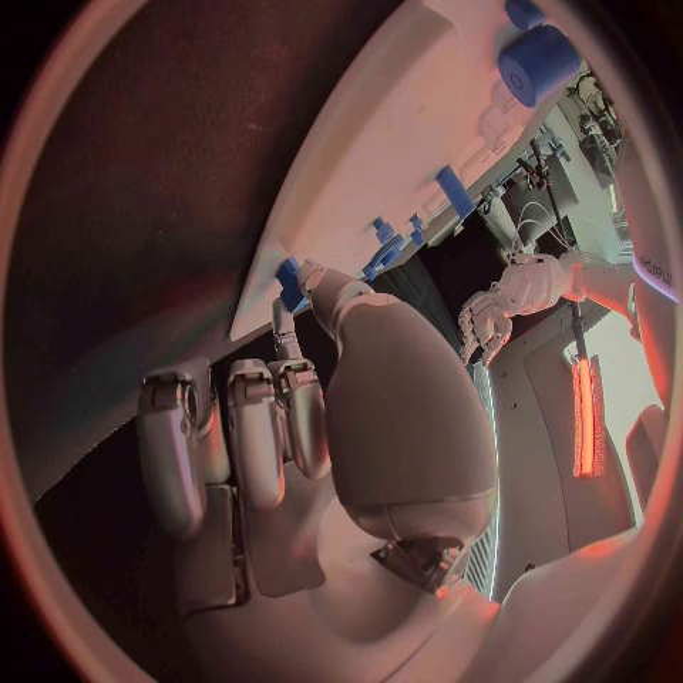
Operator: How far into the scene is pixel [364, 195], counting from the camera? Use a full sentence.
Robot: The depth of pixel [364, 195] is 9.4 centimetres.
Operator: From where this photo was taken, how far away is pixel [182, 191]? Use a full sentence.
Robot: The camera is separated from pixel [182, 191] by 4.4 centimetres.
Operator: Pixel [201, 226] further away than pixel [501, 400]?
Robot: No.
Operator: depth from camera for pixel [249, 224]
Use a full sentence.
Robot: The distance from the camera to pixel [249, 224] is 8.3 centimetres.
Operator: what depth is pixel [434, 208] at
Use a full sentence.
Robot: From the viewpoint of this photo, pixel [434, 208] is 23.7 centimetres away.
